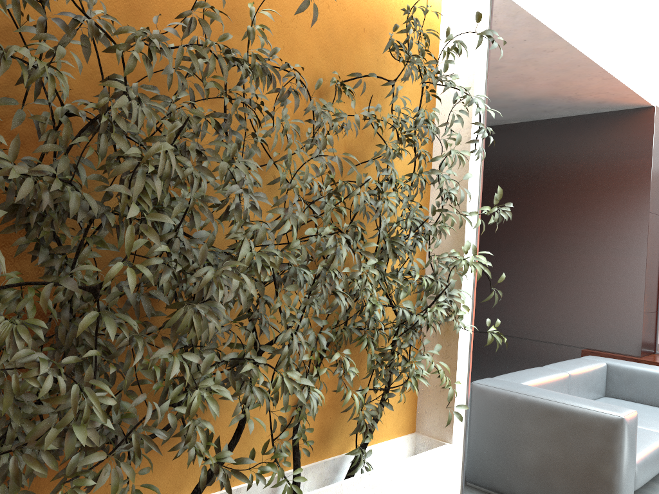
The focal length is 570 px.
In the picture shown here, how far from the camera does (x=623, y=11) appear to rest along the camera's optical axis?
188 inches

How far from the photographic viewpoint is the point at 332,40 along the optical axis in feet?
8.94

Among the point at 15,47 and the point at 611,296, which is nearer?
the point at 15,47

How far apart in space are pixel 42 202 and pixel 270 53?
3.40 feet

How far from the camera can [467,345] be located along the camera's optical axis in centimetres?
322

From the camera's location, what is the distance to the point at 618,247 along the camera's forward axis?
220 inches

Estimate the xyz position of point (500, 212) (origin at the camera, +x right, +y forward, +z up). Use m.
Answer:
(0.90, 3.02, 0.18)

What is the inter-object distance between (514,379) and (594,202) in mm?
2843

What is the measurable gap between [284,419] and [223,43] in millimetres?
1548

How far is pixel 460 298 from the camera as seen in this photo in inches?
124

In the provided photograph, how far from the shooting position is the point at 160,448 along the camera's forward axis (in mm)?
2165

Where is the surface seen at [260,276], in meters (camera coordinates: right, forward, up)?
(-0.22, 1.82, -0.10)

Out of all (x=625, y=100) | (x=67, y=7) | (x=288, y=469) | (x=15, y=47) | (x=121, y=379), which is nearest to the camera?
(x=15, y=47)

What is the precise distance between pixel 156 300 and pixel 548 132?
17.1ft

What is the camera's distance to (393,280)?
287cm

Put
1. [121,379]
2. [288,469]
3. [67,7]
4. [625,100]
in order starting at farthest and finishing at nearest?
[625,100] → [288,469] → [121,379] → [67,7]

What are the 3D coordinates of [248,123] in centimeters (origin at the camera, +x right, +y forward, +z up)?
(-34, 240, 52)

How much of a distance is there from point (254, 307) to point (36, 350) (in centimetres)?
76

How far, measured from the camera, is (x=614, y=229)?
5.63m

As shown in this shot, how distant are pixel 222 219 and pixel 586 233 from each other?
188 inches

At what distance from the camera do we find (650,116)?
5.45m

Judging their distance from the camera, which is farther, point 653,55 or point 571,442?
point 653,55

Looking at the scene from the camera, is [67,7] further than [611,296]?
No
